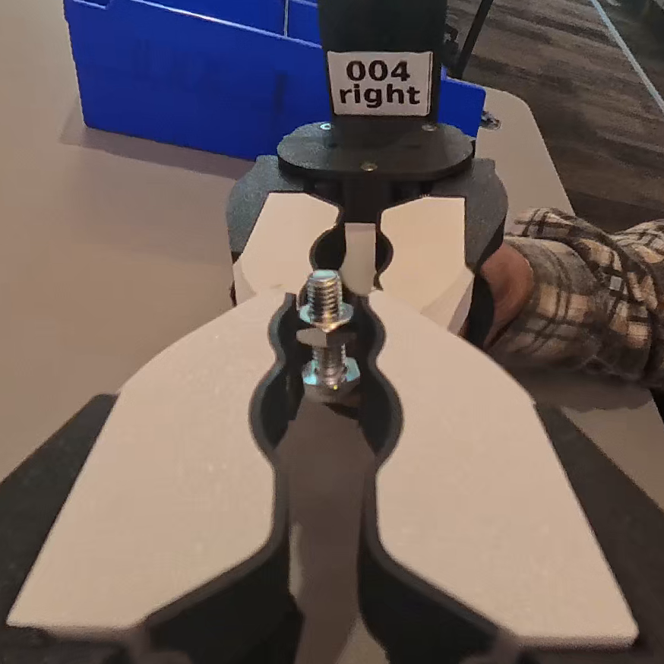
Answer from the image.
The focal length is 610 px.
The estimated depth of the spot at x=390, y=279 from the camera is 0.171 m.
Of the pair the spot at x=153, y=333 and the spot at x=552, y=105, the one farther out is the spot at x=552, y=105.
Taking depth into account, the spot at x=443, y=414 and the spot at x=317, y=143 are 0.169 m apart.
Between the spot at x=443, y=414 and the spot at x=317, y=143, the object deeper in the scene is the spot at x=317, y=143.
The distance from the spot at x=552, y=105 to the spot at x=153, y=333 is 2.608 m.
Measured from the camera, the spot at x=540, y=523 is 0.075 m away.
